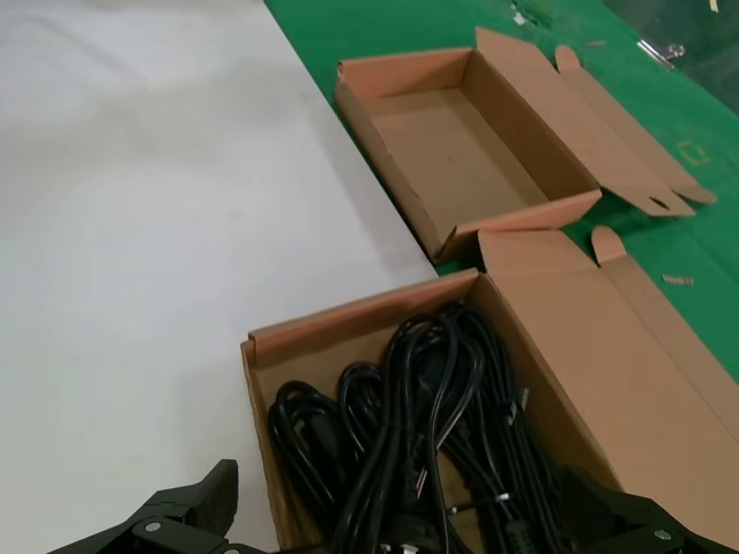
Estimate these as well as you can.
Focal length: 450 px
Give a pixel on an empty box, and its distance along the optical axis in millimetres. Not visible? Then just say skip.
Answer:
(x=462, y=151), 511 mm
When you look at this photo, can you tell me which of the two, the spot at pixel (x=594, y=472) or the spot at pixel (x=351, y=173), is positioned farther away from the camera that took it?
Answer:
spot at pixel (x=351, y=173)
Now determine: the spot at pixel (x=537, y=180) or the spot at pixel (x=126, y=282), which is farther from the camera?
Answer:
spot at pixel (x=537, y=180)
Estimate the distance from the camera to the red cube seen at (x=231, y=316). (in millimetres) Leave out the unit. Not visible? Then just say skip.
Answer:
skip
